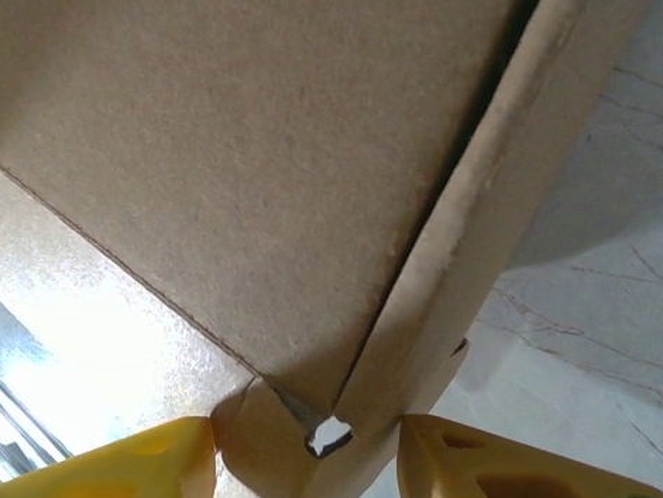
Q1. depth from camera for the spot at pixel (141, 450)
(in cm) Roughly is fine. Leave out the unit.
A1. 8

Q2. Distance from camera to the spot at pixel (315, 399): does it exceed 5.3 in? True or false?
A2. false

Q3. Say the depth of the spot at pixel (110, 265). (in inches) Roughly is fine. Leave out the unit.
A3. 4

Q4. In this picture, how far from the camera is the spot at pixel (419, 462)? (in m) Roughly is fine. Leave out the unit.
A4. 0.08

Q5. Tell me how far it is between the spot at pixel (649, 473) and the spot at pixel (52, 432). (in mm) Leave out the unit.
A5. 227

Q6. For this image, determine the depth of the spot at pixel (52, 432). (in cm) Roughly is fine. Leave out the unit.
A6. 24

